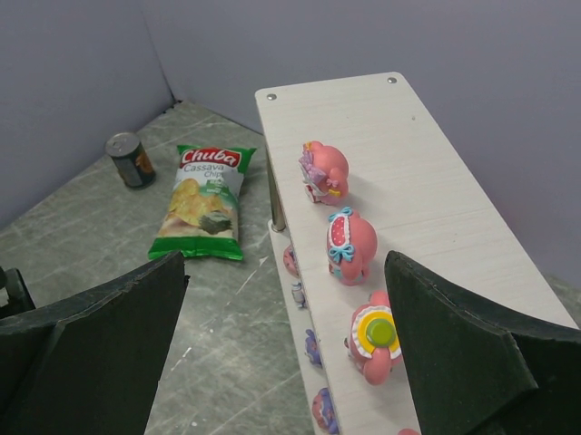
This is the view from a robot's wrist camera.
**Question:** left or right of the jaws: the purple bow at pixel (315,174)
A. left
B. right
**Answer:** B

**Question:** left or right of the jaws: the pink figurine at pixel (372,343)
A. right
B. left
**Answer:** A

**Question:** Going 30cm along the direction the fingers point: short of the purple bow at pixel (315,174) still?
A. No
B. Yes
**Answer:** A

